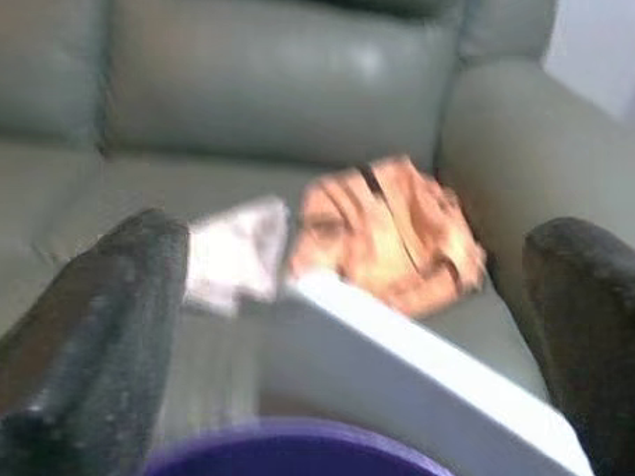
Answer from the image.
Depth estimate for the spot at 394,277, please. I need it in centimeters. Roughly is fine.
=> 67cm
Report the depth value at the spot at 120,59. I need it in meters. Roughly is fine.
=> 0.83m
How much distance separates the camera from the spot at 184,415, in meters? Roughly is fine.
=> 0.50m
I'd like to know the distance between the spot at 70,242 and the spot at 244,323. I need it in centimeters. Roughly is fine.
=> 25cm
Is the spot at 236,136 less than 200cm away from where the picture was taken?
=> yes
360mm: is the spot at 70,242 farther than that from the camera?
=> yes
